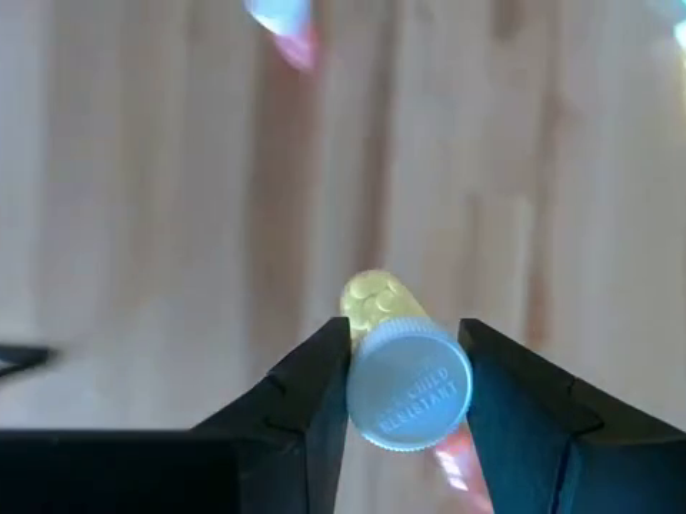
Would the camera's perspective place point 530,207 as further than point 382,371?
Yes

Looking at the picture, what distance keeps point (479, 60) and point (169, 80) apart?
0.632 feet

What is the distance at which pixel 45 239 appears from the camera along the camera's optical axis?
12.07 inches

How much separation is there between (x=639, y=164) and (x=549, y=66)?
3.18 inches

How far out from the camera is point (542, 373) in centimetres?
7.5

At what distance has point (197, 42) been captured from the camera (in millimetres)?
294

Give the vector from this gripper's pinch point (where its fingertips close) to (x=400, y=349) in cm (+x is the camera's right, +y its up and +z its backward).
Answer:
(-0.6, 0.3, 2.3)

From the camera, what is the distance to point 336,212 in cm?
28.7

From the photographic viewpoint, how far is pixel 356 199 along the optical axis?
0.286 m

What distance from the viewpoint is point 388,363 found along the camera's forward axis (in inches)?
3.38

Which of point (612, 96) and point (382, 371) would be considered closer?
point (382, 371)

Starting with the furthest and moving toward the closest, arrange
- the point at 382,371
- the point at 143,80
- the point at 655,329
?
the point at 143,80 → the point at 655,329 → the point at 382,371

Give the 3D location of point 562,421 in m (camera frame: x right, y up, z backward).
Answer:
(0.030, -0.022, -0.060)

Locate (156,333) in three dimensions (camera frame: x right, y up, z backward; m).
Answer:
(-0.118, -0.049, -0.300)

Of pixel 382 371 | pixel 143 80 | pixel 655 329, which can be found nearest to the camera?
pixel 382 371

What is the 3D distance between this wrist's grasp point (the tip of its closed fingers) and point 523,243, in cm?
19.4

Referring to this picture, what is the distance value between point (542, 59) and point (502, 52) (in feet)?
0.080

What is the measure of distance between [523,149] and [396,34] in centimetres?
10.4

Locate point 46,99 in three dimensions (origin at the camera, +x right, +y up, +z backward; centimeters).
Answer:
(-18.8, 10.1, -30.5)

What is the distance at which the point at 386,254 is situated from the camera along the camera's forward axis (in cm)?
28.4

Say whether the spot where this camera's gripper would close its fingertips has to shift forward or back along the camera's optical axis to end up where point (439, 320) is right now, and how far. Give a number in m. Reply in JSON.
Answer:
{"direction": "forward", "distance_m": 0.173}

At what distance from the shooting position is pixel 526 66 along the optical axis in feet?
0.899

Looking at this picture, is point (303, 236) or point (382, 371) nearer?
point (382, 371)

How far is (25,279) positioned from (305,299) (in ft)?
0.599

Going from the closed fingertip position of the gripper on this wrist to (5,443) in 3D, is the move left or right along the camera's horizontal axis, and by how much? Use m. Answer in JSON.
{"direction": "left", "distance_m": 0.042}

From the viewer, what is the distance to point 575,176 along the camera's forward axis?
27.2cm

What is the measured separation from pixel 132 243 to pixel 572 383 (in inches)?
11.28
